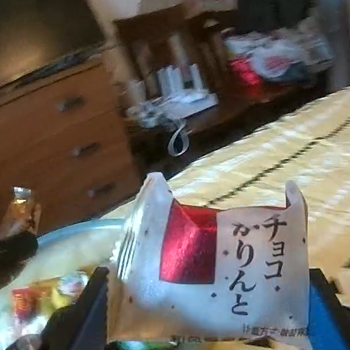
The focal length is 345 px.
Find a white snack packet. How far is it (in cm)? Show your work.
Pixel: (220, 268)
Edge pixels: (115, 252), (307, 264)
Size in the image = √((307 - 115)² + (264 - 252)²) = 192 px
Physical size ≈ 6.7 cm
Depth = focal length × physical size / size in the image = 345 × 6.7 / 192 = 12.0 cm
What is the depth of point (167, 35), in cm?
169.3
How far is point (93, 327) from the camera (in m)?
0.09
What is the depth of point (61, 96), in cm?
114.4
